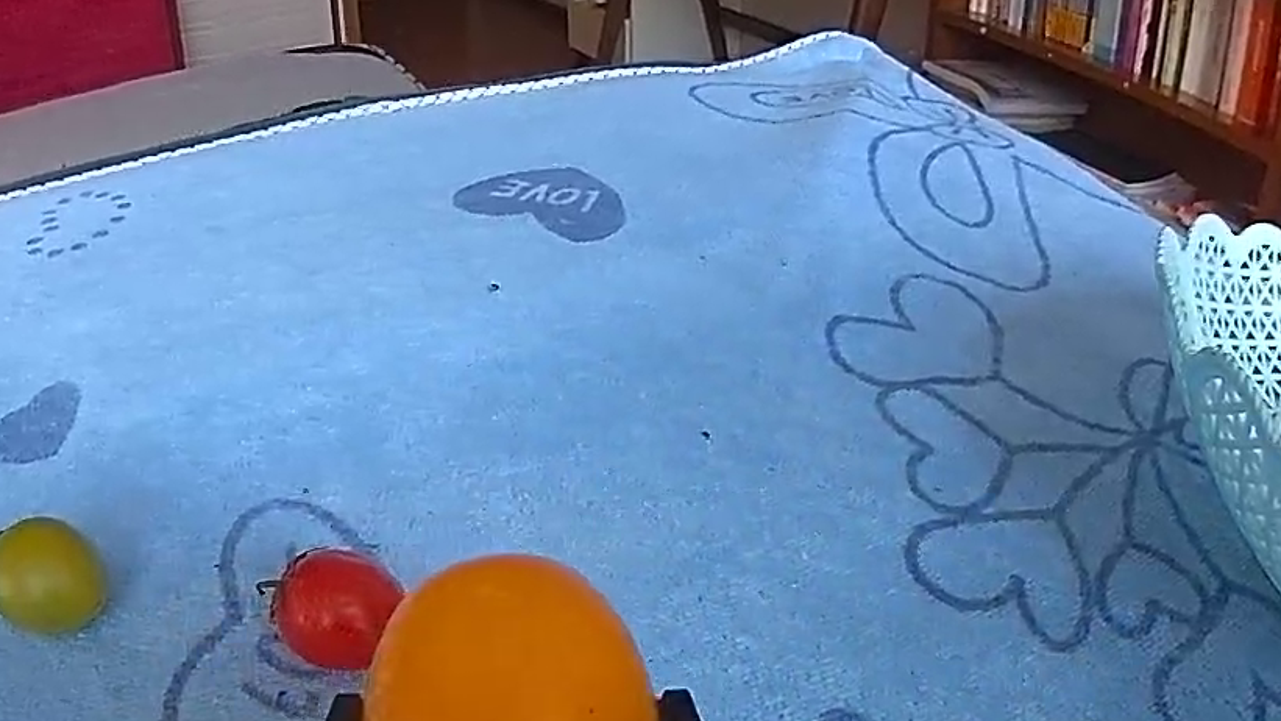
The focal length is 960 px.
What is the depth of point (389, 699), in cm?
10.5
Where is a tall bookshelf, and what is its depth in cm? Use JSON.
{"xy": [1270, 159], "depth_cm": 99.7}
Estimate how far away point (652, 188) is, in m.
0.383
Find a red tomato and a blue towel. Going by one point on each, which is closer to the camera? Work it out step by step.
Red tomato: at (334, 603), depth ≈ 19.6 cm
Blue towel: at (794, 350), depth ≈ 29.2 cm
Comparison: 19.6 < 29.2
Closer: red tomato
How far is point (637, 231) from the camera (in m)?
0.355
